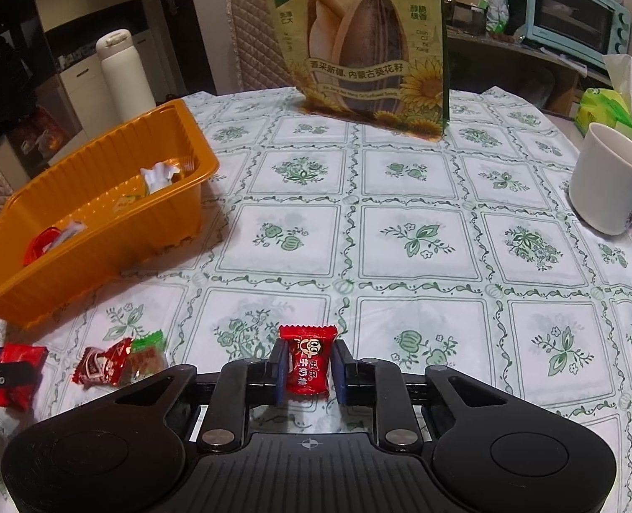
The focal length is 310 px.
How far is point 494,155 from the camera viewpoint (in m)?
0.28

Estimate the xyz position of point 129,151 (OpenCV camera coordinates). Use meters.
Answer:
(-0.218, -0.126, 0.307)

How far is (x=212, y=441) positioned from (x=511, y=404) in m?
0.07

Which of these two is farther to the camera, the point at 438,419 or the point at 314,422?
the point at 314,422

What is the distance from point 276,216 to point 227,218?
4.1 cm

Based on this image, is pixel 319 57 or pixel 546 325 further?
pixel 319 57

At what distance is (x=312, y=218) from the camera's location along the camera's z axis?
24.1 centimetres

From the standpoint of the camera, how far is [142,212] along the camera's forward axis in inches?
7.35

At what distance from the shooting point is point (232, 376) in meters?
0.08

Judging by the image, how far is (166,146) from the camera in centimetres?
32.5

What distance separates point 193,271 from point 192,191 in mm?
58

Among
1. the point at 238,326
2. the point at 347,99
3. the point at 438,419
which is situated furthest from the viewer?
the point at 347,99

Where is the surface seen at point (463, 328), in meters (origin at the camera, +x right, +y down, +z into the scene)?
(0.088, 0.042, 0.169)

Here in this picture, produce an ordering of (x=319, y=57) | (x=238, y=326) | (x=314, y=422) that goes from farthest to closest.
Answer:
1. (x=319, y=57)
2. (x=238, y=326)
3. (x=314, y=422)

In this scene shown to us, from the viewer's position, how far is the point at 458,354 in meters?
0.16

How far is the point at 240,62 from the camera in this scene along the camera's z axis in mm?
901

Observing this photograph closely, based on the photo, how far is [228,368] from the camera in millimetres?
86

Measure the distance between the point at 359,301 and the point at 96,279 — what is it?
209 mm

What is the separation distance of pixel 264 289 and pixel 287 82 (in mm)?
973

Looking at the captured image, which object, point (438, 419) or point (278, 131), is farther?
point (278, 131)

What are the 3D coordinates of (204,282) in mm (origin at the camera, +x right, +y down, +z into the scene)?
(-78, 18, 210)

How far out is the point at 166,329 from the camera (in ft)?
0.61

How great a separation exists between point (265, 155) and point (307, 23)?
159 millimetres
